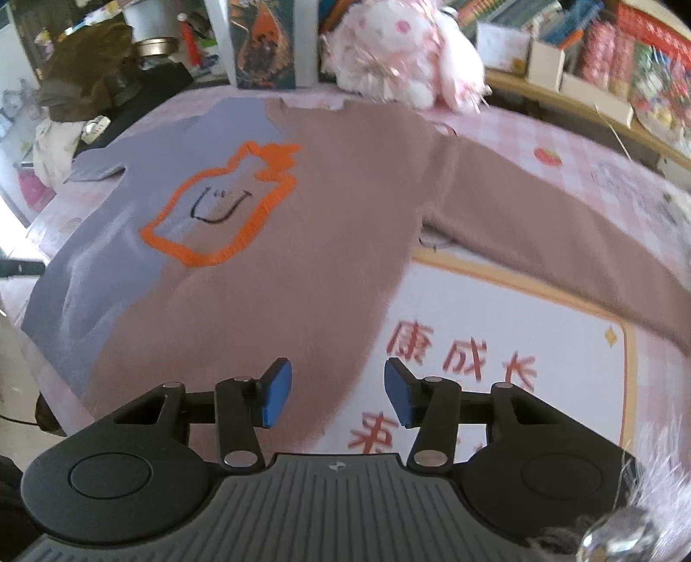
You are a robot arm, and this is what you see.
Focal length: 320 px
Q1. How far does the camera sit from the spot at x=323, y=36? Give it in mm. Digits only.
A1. 400

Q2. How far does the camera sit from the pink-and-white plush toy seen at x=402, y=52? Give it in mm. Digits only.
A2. 313

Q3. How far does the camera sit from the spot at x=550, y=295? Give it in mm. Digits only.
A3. 198

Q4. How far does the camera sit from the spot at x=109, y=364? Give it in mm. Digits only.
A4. 194

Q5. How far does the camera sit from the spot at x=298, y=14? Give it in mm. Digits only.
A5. 351

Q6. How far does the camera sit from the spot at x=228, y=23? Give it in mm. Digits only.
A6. 417

